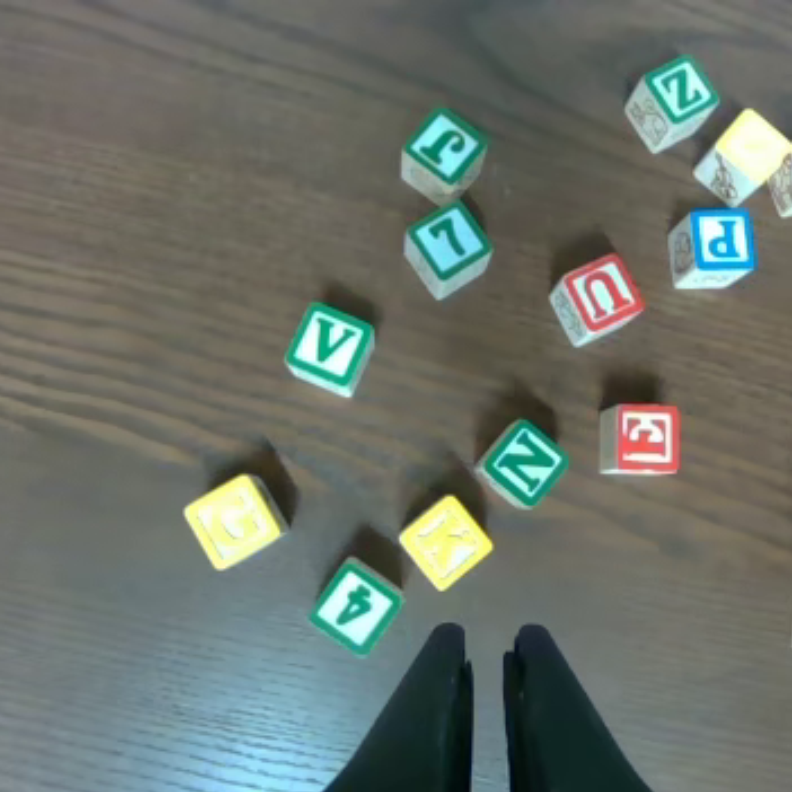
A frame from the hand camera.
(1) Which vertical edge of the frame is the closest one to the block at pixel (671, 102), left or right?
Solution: right
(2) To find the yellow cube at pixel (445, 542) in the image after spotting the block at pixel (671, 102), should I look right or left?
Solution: left
